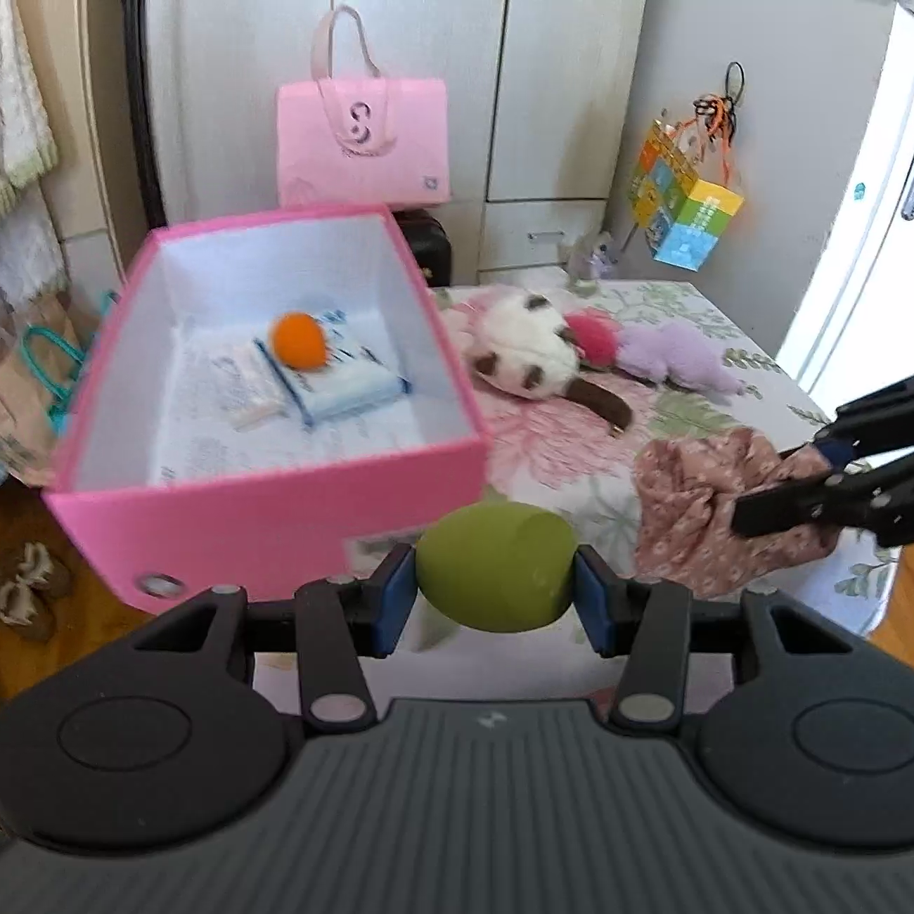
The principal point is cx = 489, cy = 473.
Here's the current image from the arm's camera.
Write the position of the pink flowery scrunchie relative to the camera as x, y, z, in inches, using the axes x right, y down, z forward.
(3.4, 0.8, 8.5)

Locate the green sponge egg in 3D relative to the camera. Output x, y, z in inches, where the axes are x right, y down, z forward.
(0.0, 1.2, 4.9)

